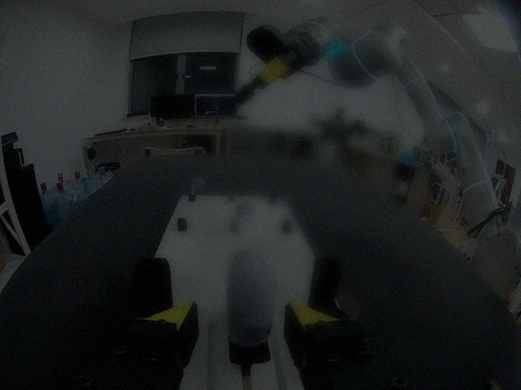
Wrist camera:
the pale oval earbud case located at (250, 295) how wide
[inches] Approximately 0.9in.
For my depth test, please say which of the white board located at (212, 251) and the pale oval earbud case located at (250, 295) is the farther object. The white board is further.
